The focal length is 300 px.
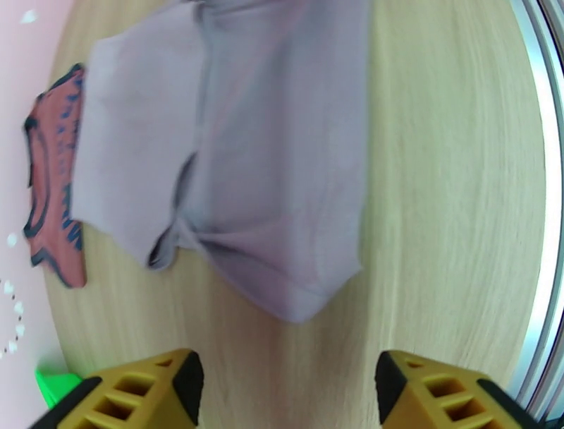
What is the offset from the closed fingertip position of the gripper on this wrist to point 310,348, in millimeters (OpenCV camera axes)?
(14, 41, 103)

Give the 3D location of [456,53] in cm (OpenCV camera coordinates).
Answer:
(10.4, -10.3, 13.6)

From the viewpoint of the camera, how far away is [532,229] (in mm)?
128

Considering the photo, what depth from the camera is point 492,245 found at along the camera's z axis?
0.141 m

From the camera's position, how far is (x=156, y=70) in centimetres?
23.1

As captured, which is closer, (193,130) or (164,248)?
(193,130)

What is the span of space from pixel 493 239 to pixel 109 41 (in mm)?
443

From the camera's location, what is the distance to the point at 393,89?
0.156m

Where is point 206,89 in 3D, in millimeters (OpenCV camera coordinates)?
(-63, -102, 209)

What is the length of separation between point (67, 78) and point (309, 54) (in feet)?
1.136

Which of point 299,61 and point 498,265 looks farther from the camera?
point 299,61

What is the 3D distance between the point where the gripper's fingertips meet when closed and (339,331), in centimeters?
10.2

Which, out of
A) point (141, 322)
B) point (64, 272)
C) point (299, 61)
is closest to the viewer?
point (299, 61)

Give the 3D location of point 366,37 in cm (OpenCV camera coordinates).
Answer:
(5.1, -11.7, 15.7)

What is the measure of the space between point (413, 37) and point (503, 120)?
75 mm

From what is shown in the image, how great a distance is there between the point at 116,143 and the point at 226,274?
186 mm

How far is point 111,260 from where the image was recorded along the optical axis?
281 mm

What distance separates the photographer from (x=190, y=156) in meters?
0.220

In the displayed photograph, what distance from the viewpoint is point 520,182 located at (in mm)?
130

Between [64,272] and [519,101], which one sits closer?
[519,101]

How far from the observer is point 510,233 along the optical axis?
13.5cm

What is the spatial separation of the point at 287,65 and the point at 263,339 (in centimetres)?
19.5

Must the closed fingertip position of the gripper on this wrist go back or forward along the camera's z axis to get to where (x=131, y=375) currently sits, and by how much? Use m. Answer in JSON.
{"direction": "back", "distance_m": 0.022}

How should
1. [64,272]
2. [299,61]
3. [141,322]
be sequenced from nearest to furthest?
[299,61] < [141,322] < [64,272]

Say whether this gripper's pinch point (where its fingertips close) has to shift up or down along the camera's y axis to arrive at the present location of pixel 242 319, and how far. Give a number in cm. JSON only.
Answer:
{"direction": "down", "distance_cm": 2.6}

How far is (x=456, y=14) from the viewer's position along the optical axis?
0.130m

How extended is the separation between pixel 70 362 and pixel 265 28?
649mm
